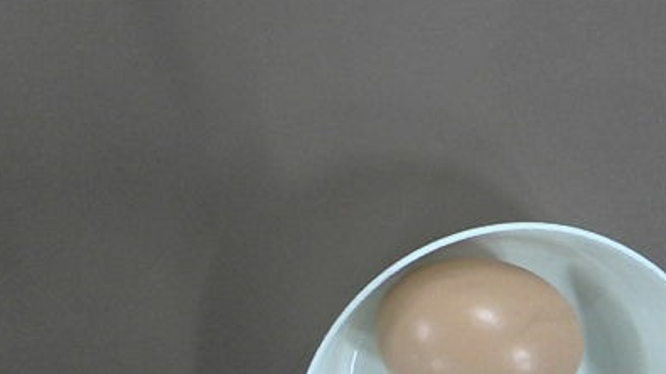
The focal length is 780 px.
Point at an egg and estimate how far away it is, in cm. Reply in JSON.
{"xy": [479, 334], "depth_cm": 21.6}
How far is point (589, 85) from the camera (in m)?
0.257
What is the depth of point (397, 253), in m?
0.249
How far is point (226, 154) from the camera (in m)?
0.245
